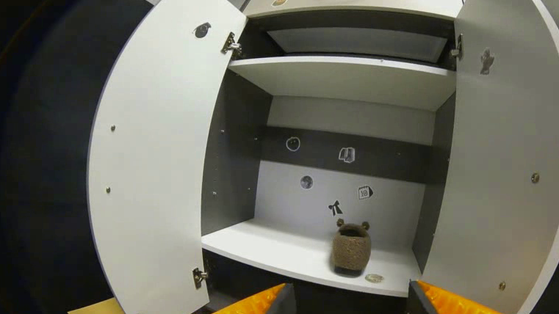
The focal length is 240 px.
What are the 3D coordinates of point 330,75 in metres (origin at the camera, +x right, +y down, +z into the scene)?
(0.103, -0.210, 0.486)

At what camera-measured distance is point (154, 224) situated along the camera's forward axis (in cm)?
37.1

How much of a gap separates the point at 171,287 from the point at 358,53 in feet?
2.801

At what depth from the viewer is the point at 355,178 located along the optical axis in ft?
2.042

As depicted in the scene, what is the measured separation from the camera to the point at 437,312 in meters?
0.071

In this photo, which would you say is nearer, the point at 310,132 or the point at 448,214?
the point at 448,214

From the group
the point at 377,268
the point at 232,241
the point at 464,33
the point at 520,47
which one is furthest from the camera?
the point at 232,241

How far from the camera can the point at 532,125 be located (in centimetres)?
9.8

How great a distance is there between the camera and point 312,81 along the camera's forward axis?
54.8 cm

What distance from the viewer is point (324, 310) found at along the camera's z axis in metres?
0.466

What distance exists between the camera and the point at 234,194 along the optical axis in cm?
63.1

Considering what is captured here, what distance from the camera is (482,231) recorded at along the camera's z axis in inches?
6.10

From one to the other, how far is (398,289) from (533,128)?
14.39 inches

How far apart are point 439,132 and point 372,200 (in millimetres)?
283

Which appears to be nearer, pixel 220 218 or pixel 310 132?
pixel 220 218

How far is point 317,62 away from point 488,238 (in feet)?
1.442

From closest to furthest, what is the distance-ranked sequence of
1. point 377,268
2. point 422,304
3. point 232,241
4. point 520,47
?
point 422,304, point 520,47, point 377,268, point 232,241

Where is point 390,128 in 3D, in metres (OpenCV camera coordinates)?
(0.304, -0.097, 0.596)

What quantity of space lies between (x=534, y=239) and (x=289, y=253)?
46.2cm

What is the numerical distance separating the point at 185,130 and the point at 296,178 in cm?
37.8

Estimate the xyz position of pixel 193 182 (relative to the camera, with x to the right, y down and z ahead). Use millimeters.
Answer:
(-186, 54, 472)

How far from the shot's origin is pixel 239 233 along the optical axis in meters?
0.569
